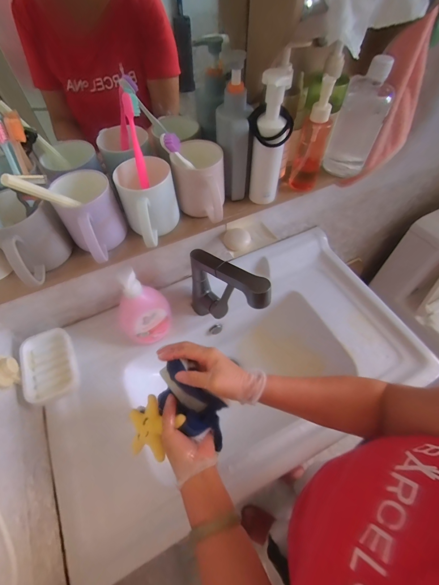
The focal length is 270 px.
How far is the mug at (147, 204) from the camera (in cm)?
39.3
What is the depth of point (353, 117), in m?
0.432
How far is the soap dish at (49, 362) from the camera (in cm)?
52.0
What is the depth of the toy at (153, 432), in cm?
41.6
